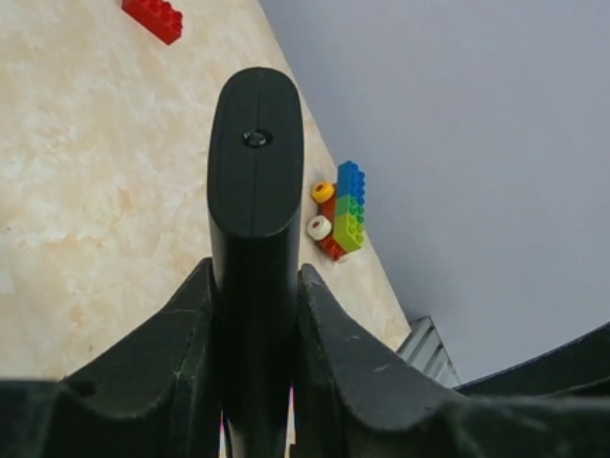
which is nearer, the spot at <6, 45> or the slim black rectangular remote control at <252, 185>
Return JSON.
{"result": "slim black rectangular remote control at <252, 185>"}
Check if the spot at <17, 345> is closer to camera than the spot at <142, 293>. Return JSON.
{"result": true}
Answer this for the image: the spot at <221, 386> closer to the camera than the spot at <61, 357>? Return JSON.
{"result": true}
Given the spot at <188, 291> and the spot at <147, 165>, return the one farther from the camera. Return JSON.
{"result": "spot at <147, 165>"}
